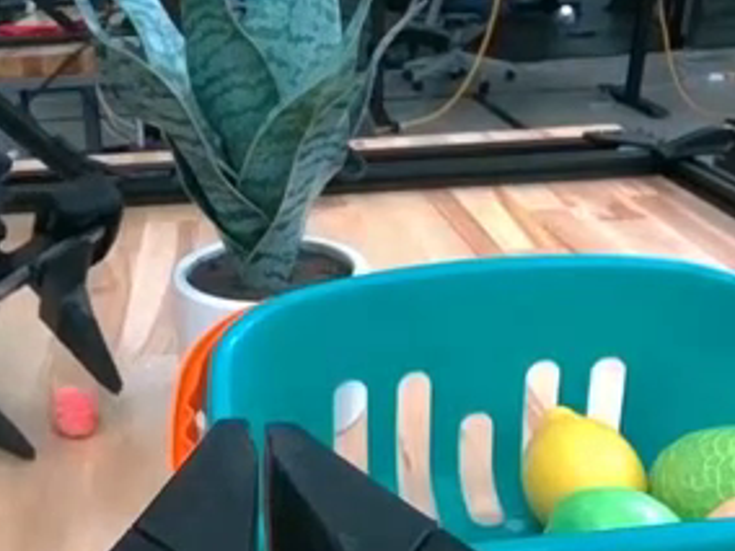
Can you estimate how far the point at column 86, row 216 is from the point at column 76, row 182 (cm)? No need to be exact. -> 3 centimetres
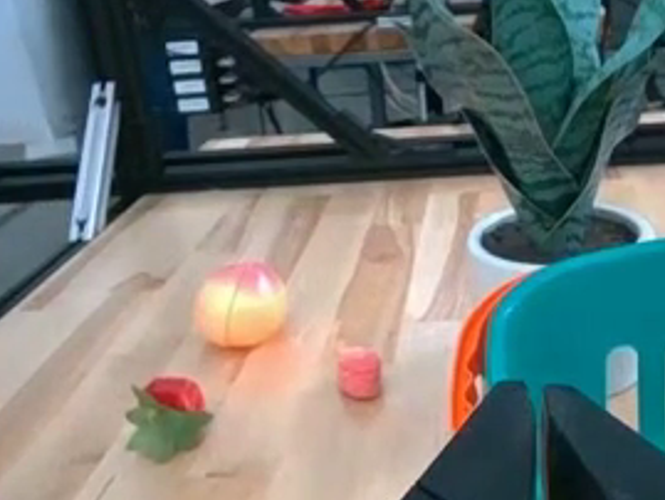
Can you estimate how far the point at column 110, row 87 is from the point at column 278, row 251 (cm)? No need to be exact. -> 24 centimetres
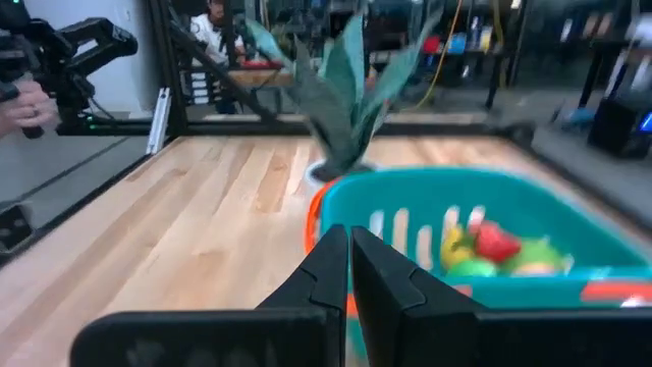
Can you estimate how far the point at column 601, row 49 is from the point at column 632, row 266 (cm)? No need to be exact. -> 393 centimetres
